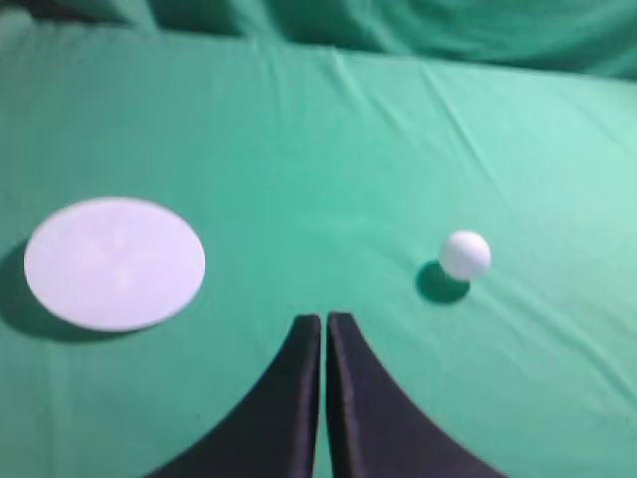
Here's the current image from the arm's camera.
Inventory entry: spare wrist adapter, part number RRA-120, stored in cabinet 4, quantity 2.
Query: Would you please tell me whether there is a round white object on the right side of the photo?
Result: Yes, there is a small round white object on the right side.
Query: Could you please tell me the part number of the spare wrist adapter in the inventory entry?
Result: The part number of the spare wrist adapter is RRA-120.
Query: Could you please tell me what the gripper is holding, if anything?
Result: The gripper does not appear to be holding anything.
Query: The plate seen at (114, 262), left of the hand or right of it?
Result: left
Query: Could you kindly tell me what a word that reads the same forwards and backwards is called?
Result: A word that reads the same forwards and backwards is called a palindrome.
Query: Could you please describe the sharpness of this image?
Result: The image looks soft and somewhat blurry, with little fine detail.
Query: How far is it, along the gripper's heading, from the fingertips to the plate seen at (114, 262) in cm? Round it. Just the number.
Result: 21
